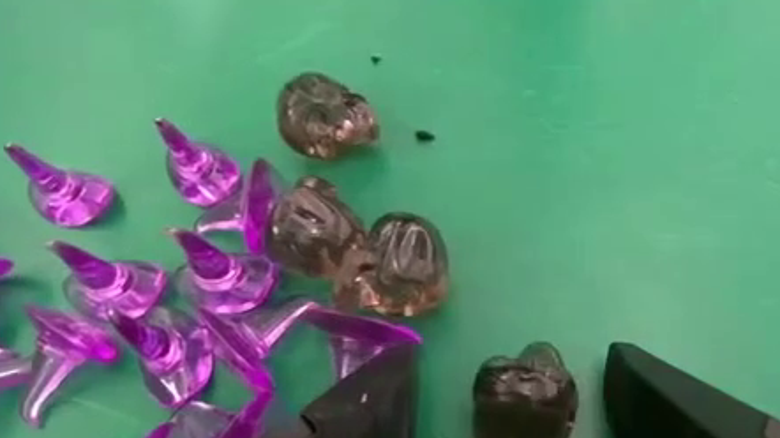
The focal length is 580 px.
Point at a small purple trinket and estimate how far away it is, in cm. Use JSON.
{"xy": [69, 195], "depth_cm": 14.0}
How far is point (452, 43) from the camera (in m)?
0.158
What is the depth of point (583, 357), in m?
0.117
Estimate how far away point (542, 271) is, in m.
0.126
